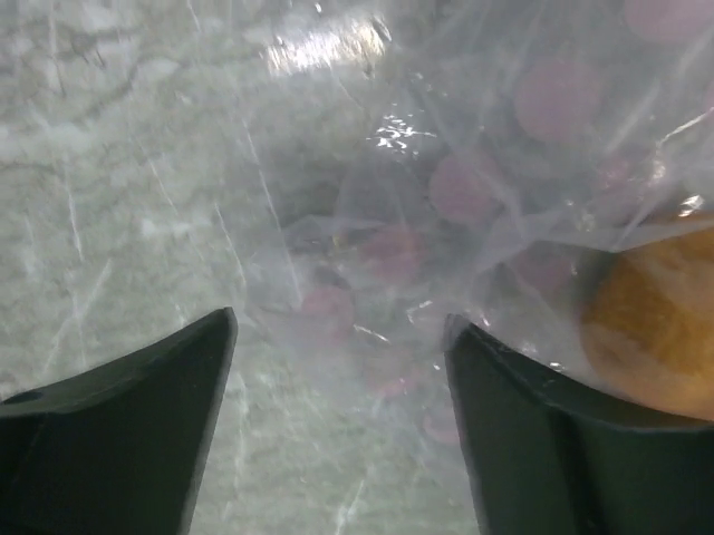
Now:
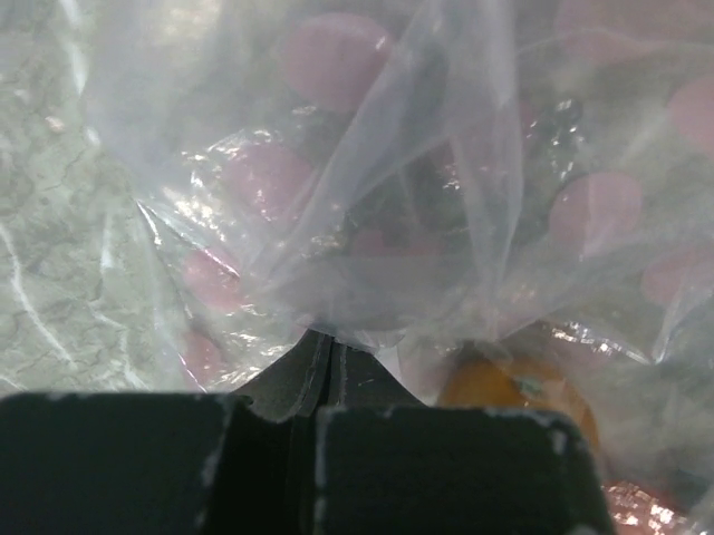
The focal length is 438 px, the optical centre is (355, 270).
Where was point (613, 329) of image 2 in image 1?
out of view
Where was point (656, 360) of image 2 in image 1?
out of view
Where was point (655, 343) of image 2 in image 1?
out of view
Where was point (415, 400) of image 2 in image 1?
on the gripper
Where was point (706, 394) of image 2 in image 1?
out of view
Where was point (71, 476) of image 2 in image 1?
on the gripper
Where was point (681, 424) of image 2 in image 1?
out of view
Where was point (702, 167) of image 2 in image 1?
out of view
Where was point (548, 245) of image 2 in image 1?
out of view
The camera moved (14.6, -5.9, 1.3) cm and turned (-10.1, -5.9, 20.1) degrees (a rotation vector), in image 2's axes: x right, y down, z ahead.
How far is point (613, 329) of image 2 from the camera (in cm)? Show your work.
In image 1: out of view, so can't triangulate
Depth by eye ≈ 15.0 cm
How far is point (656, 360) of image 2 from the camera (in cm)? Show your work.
In image 1: out of view, so can't triangulate
Depth by eye ≈ 15.8 cm
